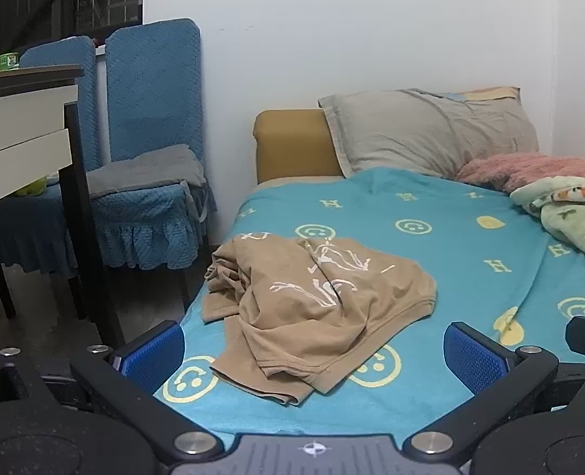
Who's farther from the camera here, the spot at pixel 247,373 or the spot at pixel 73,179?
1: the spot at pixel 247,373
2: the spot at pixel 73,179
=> 2: the spot at pixel 73,179
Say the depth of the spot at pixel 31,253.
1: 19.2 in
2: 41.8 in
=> 2: 41.8 in
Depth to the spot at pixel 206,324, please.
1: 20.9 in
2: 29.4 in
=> 1: 20.9 in
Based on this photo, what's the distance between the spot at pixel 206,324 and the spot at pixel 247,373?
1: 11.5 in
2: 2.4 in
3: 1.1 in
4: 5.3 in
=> 4: 5.3 in
